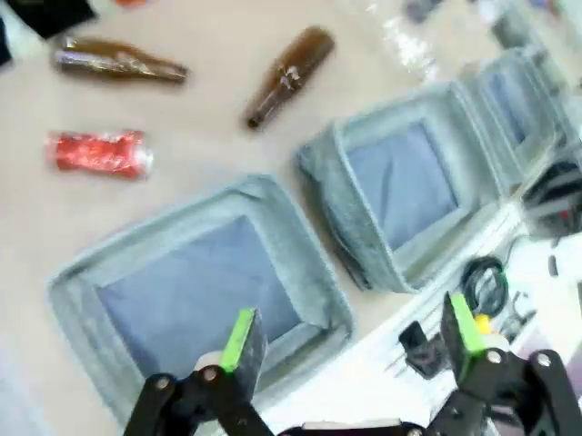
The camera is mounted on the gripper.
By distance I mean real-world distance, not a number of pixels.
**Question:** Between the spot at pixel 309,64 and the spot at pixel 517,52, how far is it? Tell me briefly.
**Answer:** roughly 21.9 in

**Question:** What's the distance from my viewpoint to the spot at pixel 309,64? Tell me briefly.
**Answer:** The spot at pixel 309,64 sits about 16.3 in away.

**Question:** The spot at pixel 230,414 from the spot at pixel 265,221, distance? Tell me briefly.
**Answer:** About 13.0 in, straight-line.

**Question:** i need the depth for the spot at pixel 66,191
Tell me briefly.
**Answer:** Estimated at 13.3 in.

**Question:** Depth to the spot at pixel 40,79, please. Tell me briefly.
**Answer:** 13.2 in or so.

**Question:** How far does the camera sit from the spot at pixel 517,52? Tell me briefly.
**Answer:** The camera is 22.2 in from the spot at pixel 517,52.

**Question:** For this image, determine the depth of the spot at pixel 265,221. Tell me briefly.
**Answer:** I'd say 15.9 in.

